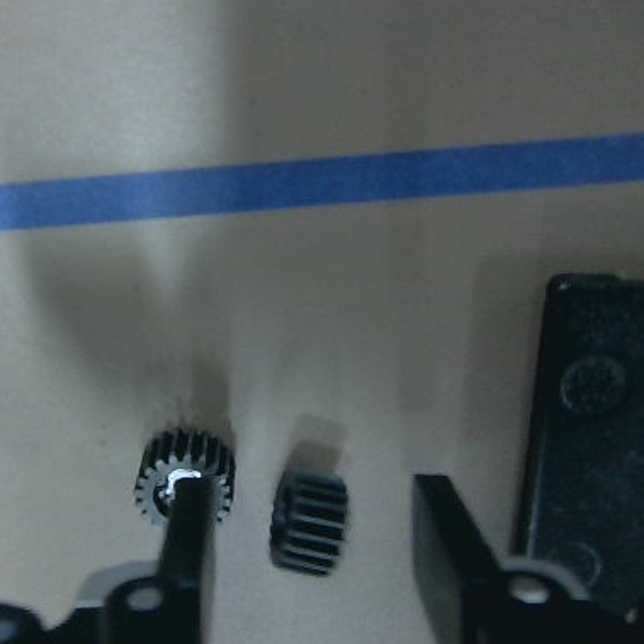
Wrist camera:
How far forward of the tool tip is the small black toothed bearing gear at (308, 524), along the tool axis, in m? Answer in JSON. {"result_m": 0.008}
